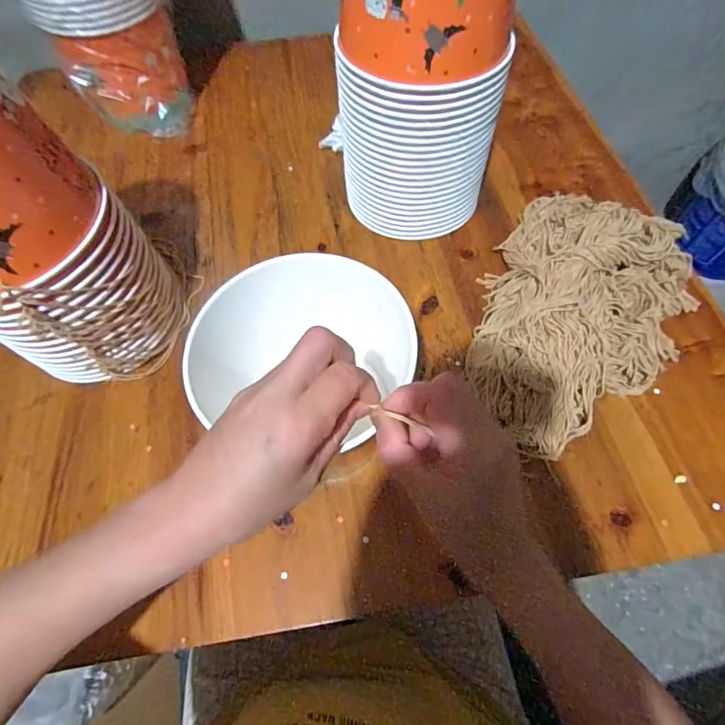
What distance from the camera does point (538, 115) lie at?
2.016ft

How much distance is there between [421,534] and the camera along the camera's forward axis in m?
0.363

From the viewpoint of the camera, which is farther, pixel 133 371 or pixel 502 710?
pixel 133 371

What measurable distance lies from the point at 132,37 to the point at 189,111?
0.350 feet

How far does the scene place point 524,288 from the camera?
432mm

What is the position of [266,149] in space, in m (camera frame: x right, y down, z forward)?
(-0.132, -0.295, 0.600)

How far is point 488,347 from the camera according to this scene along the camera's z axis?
1.349 ft

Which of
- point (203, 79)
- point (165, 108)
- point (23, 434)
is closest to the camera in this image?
point (23, 434)

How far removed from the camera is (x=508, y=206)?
0.533 metres

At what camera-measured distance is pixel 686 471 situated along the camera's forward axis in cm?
38.2

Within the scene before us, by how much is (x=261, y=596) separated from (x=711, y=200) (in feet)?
4.435

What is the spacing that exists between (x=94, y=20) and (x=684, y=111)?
1.248m

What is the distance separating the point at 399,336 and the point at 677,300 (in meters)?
0.336

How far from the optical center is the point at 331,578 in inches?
14.08

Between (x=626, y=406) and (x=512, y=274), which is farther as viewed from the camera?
(x=512, y=274)

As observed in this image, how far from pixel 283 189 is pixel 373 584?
471 mm

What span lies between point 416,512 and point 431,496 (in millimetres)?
19

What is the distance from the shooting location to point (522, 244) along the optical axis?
1.538ft

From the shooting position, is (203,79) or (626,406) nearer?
(626,406)

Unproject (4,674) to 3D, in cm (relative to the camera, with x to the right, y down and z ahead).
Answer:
(-17.1, 14.9, 20.7)

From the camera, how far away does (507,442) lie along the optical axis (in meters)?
0.382

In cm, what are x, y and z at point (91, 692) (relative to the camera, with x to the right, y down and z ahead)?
(-31.7, 38.6, 50.7)

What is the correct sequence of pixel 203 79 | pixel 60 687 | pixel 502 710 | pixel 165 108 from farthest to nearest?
pixel 203 79
pixel 165 108
pixel 60 687
pixel 502 710
